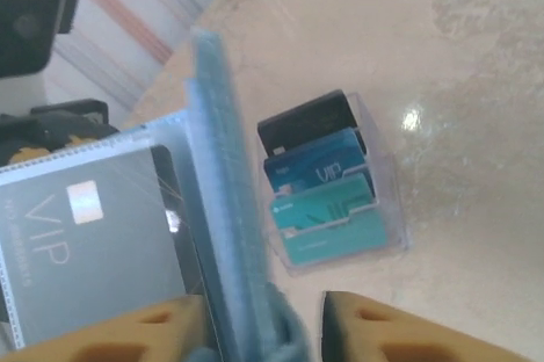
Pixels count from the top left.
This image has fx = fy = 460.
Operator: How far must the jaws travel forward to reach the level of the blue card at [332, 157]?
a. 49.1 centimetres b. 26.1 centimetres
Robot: b
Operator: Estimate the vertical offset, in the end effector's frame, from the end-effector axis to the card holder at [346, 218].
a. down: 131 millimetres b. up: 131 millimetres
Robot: a
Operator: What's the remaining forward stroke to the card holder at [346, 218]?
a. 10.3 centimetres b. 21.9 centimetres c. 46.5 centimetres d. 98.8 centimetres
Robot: b
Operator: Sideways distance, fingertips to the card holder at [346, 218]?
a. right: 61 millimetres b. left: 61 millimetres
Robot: a
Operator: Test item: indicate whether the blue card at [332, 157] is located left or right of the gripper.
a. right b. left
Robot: a
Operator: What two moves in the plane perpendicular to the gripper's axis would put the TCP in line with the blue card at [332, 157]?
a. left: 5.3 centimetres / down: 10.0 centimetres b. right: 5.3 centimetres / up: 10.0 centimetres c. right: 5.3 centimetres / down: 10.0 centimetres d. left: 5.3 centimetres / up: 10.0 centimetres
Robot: c
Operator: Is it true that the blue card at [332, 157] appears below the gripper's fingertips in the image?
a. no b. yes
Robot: a
